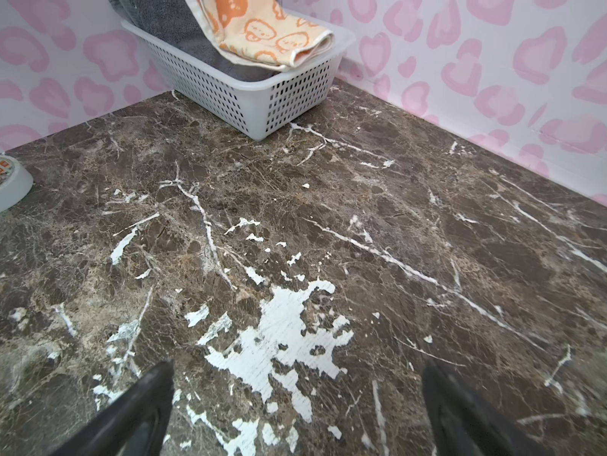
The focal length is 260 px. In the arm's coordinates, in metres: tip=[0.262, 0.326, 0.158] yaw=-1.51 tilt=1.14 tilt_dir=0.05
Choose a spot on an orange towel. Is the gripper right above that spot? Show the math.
Orange towel: pixel (257, 35)
Going straight down, the gripper lands at: (291, 415)
Offset right in the image ≈ -0.055 m
Offset up in the image ≈ 0.441 m
Image right, in the arm's axes = (cos(yaw), sin(yaw)) = (cos(-1.51), sin(-1.51)) = (0.061, -0.998)
Image up, in the arm's axes = (-sin(yaw), cos(yaw)) = (0.998, 0.061)
Move = offset right · image right + offset up · image up = -0.055 · (0.061, -0.998) + 0.441 · (0.998, 0.061) = (0.437, 0.082) m
Goal = tip + move = (0.262, 0.326) + (0.437, 0.082) = (0.699, 0.408) m
Distance to move = √(0.437² + 0.082²) = 0.445 m
Lined up (within 0.02 m)? 0.445 ≥ 0.02, so no
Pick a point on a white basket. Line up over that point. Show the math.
White basket: pixel (257, 106)
Going straight down, the gripper lands at: (291, 415)
Offset right in the image ≈ -0.048 m
Offset up in the image ≈ 0.323 m
Image right, in the arm's axes = (cos(yaw), sin(yaw)) = (cos(-1.51), sin(-1.51)) = (0.061, -0.998)
Image up, in the arm's axes = (-sin(yaw), cos(yaw)) = (0.998, 0.061)
Move = offset right · image right + offset up · image up = -0.048 · (0.061, -0.998) + 0.323 · (0.998, 0.061) = (0.319, 0.068) m
Goal = tip + move = (0.262, 0.326) + (0.319, 0.068) = (0.581, 0.394) m
Distance to move = √(0.319² + 0.068²) = 0.326 m
Lined up before the move (within 0.02 m)? 0.326 ≥ 0.02, so no
